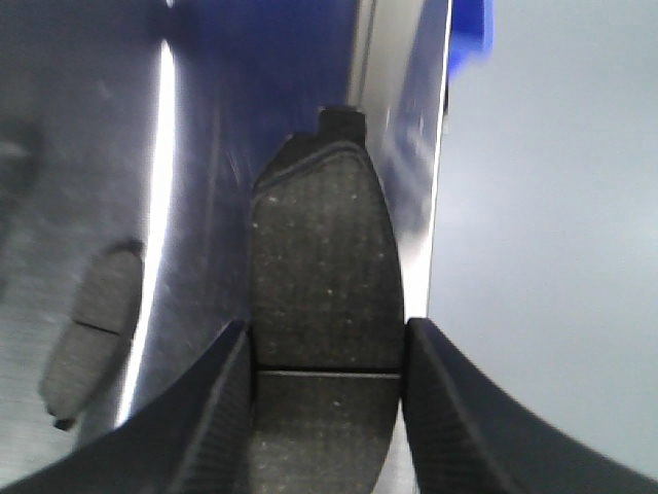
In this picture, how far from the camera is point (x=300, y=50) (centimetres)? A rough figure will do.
36 centimeters

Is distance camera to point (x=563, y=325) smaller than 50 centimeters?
no

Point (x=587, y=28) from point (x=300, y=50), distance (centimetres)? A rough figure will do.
107 centimeters

